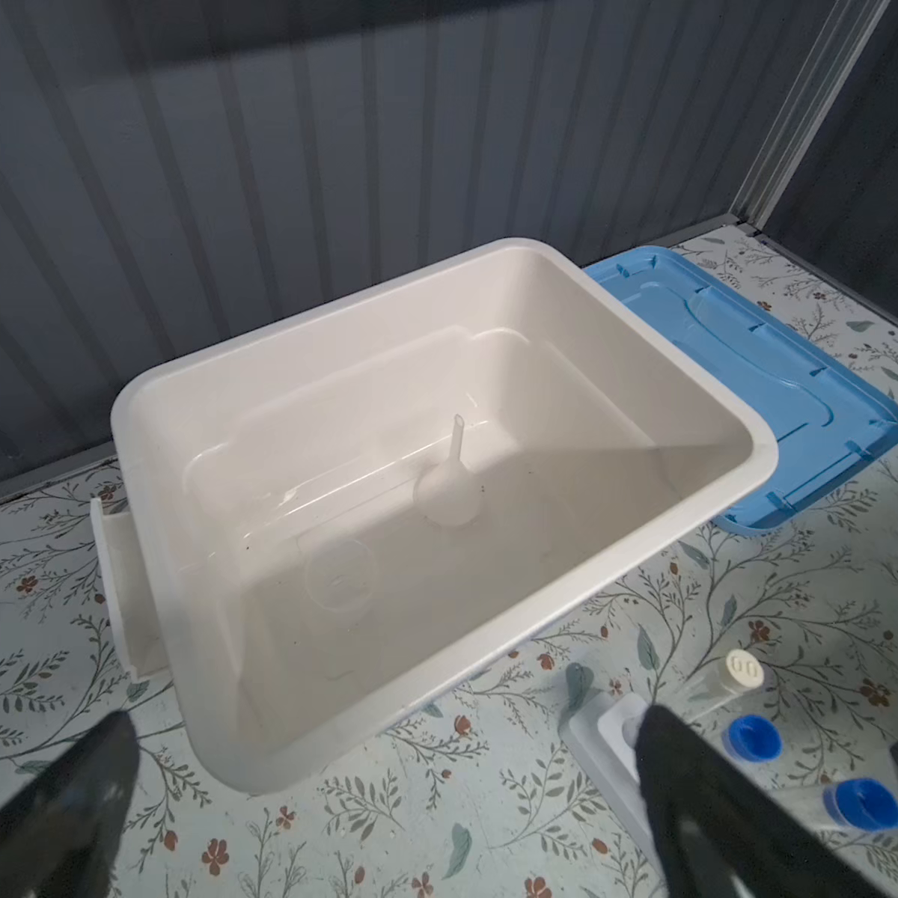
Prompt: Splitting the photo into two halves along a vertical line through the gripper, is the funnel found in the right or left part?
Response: right

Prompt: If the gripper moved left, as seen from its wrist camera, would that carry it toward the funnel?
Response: no

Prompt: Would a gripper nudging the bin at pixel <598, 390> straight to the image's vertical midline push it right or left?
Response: left

